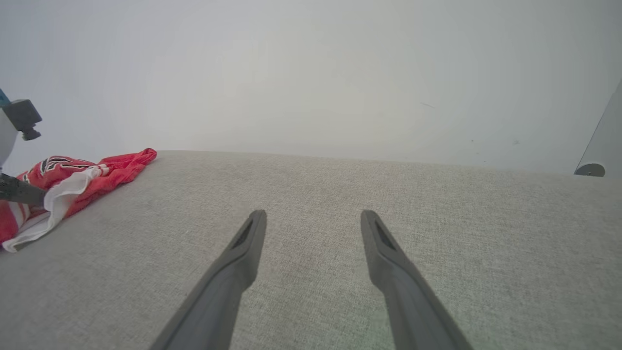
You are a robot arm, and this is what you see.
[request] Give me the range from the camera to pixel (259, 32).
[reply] 43.8 centimetres
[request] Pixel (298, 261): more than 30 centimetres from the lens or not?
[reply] No
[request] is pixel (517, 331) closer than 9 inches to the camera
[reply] Yes
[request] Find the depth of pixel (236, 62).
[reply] 48.4 centimetres
